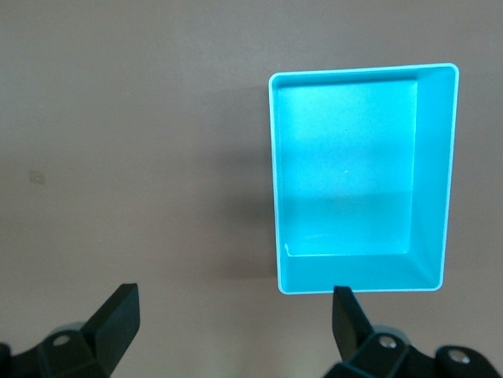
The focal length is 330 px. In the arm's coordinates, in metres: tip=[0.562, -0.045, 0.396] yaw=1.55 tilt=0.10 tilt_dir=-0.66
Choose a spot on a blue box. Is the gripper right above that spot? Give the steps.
Blue box: pixel (364, 136)
Going straight down, the gripper lands at: (266, 162)
Offset right in the image ≈ 0.160 m
Offset up in the image ≈ 0.043 m
Image right, in the arm's axes = (cos(yaw), sin(yaw)) = (cos(1.55), sin(1.55)) = (0.021, 1.000)
Image up, in the arm's axes = (-sin(yaw), cos(yaw)) = (-1.000, 0.021)
Move = offset right · image right + offset up · image up = 0.160 · (0.021, 1.000) + 0.043 · (-1.000, 0.021) = (-0.040, 0.161) m
New position = tip + move = (0.562, -0.045) + (-0.040, 0.161) = (0.522, 0.116) m
Distance to move = √((-0.040)² + 0.161²) = 0.166 m
Lined up (within 0.02 m)? 0.166 ≥ 0.02, so no
